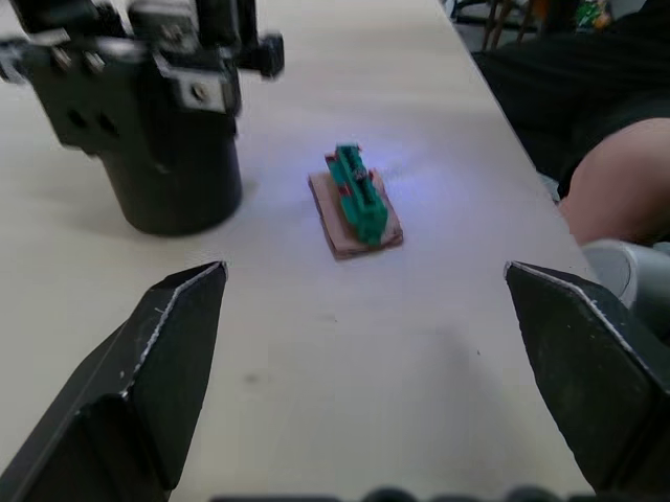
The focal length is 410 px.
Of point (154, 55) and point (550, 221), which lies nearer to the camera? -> point (154, 55)
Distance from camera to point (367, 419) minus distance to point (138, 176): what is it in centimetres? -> Depth difference is -2.9 centimeters.
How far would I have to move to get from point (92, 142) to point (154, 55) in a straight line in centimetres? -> 3.3 centimeters or so.
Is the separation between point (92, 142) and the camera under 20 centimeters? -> Yes
